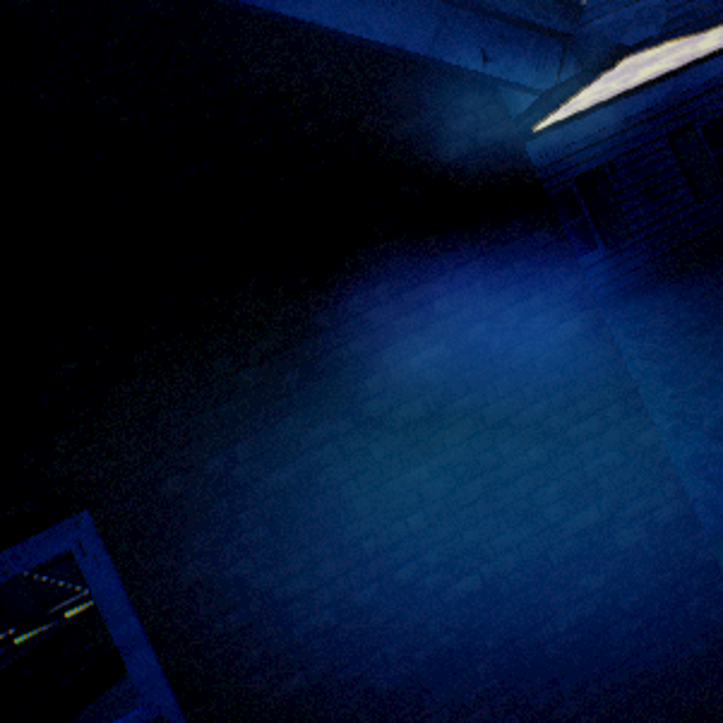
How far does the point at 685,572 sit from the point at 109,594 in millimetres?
2243

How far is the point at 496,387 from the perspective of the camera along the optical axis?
3180mm

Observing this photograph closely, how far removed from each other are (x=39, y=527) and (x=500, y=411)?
1.74m

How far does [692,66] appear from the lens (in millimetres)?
9686

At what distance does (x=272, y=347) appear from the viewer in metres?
3.15

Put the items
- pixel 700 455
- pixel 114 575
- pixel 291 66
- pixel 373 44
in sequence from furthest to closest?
pixel 700 455
pixel 114 575
pixel 291 66
pixel 373 44

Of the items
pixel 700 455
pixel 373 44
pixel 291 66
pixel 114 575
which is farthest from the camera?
pixel 700 455

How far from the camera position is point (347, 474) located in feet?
10.5

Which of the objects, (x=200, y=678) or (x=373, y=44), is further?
(x=200, y=678)

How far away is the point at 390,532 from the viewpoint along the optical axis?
324 cm

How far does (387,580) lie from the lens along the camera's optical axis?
3262 mm

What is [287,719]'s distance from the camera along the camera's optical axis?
3.31 m

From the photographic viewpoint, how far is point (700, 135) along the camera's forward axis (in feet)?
48.4

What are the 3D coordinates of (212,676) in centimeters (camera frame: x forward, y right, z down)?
(329, -51, 112)

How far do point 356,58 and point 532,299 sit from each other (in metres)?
1.23

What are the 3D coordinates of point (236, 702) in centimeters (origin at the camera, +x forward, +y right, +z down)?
(330, -42, 122)

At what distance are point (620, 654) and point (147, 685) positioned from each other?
71.2 inches

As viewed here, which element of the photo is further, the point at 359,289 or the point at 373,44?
the point at 359,289

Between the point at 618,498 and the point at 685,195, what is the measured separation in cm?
1356

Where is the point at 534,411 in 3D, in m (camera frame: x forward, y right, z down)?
(3.19, 0.71, 0.20)

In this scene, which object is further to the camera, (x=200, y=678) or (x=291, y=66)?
(x=200, y=678)

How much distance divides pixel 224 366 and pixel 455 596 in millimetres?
1283

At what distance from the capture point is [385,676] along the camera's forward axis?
10.8 feet
